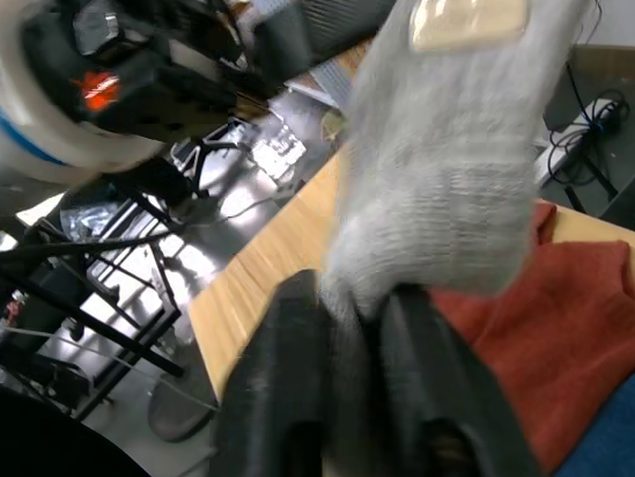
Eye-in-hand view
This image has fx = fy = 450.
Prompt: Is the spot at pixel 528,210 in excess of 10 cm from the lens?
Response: nope

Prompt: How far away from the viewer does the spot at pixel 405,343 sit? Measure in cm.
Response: ~7.0 cm

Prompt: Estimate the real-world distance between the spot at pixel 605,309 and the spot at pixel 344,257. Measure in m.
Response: ~0.216 m

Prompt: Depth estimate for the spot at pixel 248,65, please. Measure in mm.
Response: ~146 mm

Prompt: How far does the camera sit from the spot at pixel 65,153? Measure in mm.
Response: ~146 mm

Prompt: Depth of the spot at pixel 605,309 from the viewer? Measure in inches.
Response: ~9.4 in

